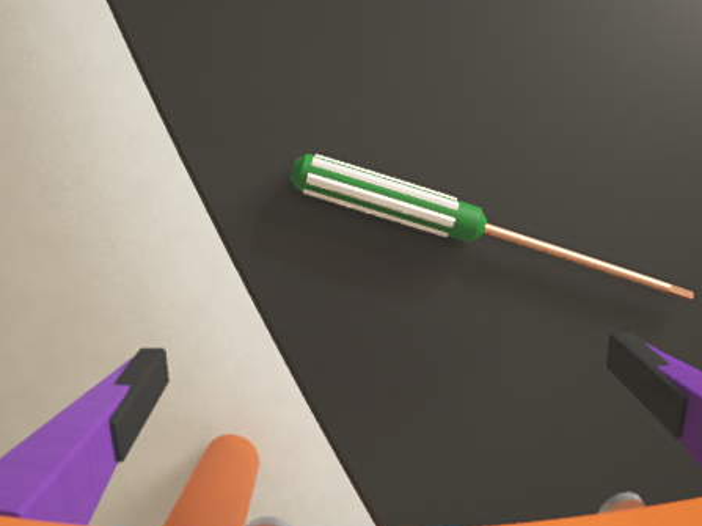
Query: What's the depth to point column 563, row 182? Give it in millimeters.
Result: ~200 mm
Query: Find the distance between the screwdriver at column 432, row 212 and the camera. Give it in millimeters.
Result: ~186 mm
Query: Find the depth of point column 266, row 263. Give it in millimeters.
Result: ~194 mm
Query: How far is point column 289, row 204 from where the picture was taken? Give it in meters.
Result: ~0.195 m
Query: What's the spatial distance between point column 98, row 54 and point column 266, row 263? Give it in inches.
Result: ~37.7 in
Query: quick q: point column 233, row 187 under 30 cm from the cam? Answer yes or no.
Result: Yes
